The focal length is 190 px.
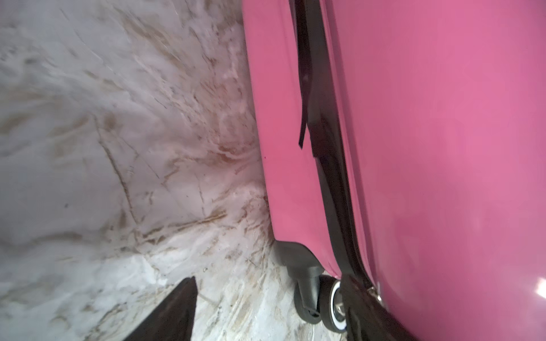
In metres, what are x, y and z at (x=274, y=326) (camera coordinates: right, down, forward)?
(0.006, 0.157, 0.216)

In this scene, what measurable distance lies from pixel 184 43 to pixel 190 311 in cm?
25.4

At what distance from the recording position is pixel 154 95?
0.19 m

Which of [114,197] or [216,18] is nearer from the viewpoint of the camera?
[114,197]

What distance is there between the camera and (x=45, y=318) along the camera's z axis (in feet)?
0.39

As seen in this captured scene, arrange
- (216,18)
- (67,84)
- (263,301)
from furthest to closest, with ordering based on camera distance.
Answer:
1. (216,18)
2. (263,301)
3. (67,84)

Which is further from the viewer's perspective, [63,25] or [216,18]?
[216,18]

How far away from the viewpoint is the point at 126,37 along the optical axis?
0.610ft

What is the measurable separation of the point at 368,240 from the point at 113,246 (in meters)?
0.19

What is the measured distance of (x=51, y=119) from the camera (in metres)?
0.14

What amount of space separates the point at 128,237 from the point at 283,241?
14.6 cm

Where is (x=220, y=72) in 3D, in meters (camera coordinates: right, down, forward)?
(-0.063, -0.126, 0.246)

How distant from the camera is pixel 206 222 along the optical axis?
0.639 feet

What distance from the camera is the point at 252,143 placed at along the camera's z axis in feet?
0.83

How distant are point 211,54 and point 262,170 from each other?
0.15 meters

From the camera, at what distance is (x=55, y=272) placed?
0.416ft

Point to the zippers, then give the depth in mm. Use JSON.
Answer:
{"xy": [325, 141], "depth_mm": 145}

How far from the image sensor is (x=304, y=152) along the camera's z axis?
0.566 ft
